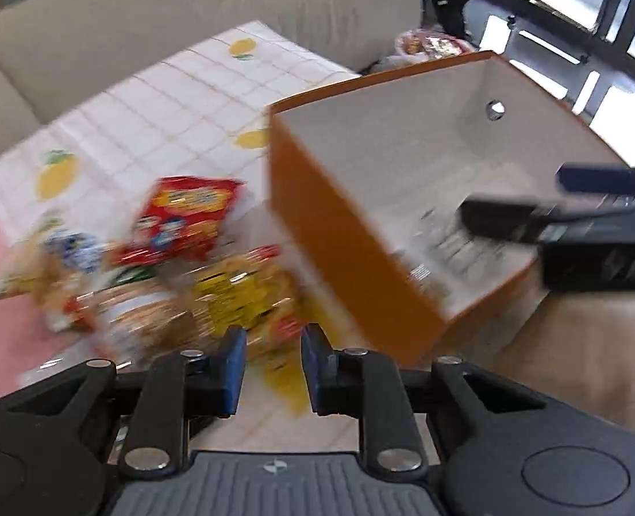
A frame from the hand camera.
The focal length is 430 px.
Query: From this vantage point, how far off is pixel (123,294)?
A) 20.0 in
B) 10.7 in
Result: B
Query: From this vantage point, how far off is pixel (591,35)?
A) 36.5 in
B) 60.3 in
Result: B
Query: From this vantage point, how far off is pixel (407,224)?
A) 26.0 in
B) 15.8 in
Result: B
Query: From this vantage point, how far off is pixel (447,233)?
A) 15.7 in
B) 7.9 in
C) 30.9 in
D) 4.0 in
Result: A
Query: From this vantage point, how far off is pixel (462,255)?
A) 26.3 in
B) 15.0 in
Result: B
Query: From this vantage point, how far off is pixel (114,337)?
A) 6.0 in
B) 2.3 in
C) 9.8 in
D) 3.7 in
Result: C
